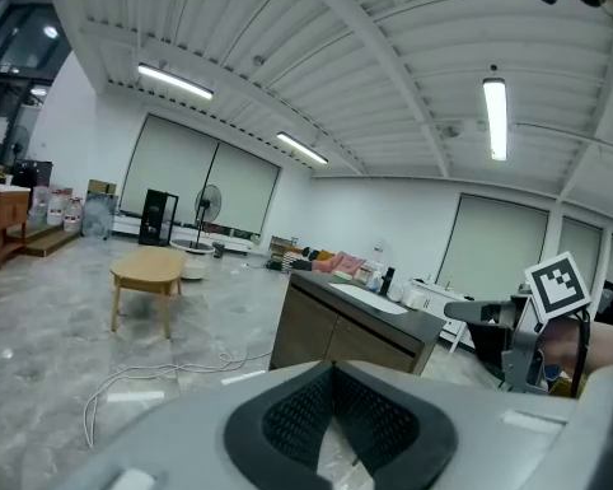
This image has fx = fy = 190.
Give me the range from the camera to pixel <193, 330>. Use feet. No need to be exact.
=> 5 ft
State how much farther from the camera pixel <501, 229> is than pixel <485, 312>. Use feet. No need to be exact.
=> 7 ft
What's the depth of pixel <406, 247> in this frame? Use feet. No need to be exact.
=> 11 ft
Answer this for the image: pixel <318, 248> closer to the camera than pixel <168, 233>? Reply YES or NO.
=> NO
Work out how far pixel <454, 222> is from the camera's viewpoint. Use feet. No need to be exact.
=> 9 ft
